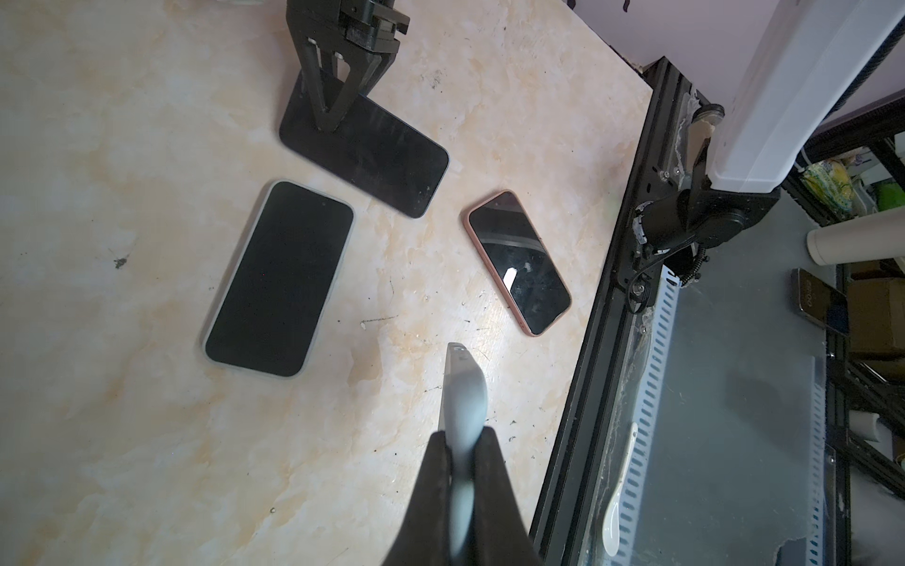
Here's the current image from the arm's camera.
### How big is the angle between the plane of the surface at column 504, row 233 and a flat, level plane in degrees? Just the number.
3

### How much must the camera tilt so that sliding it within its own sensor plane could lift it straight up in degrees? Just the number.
67

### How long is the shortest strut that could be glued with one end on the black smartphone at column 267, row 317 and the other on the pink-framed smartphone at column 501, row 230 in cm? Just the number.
11.4

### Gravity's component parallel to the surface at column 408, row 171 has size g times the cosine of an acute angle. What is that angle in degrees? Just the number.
89

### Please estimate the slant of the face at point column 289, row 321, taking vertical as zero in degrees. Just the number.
89

